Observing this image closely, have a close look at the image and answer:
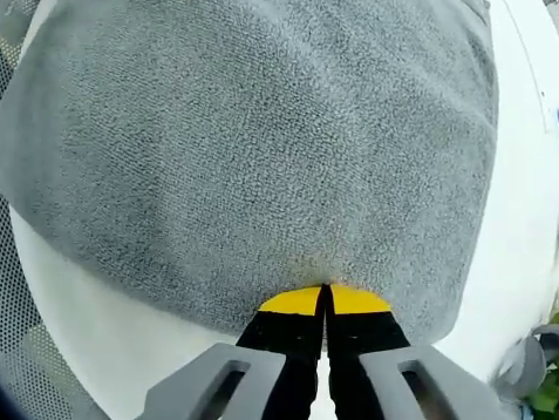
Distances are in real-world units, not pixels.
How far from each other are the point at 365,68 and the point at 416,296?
0.14m

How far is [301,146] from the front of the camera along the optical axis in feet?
0.37

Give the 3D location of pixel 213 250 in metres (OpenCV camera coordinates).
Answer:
(-0.030, 0.019, 0.109)

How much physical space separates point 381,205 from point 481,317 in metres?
0.18

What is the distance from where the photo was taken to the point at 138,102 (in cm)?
9.5

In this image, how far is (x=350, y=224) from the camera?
120mm

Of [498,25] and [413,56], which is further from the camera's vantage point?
[498,25]

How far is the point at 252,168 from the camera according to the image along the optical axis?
0.11 m

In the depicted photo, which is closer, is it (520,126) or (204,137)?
(204,137)

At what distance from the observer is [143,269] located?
10.4 centimetres

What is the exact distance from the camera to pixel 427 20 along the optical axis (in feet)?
0.39

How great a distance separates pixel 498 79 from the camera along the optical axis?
14.4 cm

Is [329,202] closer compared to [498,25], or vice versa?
[329,202]

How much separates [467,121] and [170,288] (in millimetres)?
216

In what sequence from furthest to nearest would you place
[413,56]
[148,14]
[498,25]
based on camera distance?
[498,25] > [413,56] > [148,14]

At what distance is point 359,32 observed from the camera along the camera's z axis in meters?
0.11

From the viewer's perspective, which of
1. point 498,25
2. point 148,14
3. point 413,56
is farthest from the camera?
point 498,25

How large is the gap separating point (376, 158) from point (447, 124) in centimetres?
6.7

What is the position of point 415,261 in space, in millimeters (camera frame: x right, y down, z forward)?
(81, 33, 133)

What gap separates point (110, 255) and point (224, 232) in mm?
61

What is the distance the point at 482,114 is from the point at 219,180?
20.1 centimetres

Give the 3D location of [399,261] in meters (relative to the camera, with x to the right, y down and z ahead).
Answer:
(0.067, 0.031, 0.129)

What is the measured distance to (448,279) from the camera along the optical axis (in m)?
0.14
